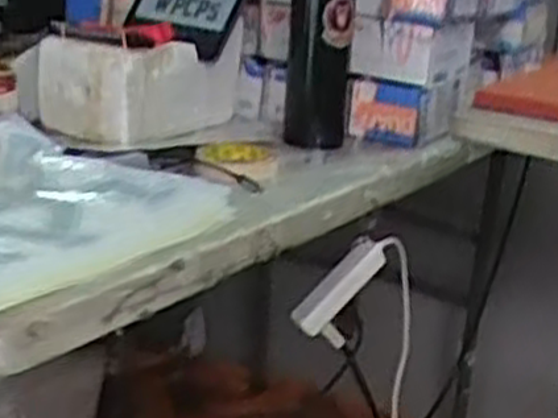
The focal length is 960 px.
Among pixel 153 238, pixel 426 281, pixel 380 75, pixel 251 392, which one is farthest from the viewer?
pixel 251 392

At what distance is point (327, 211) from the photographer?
1006 mm

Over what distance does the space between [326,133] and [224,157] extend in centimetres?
17.4

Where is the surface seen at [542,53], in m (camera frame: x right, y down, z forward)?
(0.454, -0.268, 1.641)

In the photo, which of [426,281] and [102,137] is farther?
[426,281]

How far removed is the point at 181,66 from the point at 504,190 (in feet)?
2.32

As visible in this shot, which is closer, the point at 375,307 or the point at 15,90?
the point at 15,90

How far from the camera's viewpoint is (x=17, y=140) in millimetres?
1007

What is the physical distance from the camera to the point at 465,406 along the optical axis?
1840 millimetres

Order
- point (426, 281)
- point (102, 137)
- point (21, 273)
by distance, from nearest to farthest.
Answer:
point (21, 273) < point (102, 137) < point (426, 281)

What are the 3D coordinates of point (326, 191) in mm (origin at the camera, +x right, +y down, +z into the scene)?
(50, -18, 1019)

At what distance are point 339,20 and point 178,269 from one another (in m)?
0.48

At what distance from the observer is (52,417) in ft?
4.41

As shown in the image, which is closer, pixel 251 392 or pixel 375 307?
pixel 375 307

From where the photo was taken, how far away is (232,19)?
1.24m

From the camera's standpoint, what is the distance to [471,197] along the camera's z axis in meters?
1.72

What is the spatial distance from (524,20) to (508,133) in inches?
31.07

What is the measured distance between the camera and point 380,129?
124.5cm

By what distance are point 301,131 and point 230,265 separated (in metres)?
0.37

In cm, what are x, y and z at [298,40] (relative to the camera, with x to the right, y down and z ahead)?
(2.4, -20.8, 118.5)

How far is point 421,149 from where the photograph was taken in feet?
4.00

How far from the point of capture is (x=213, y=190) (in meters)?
0.94

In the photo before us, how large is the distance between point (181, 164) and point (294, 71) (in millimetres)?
227
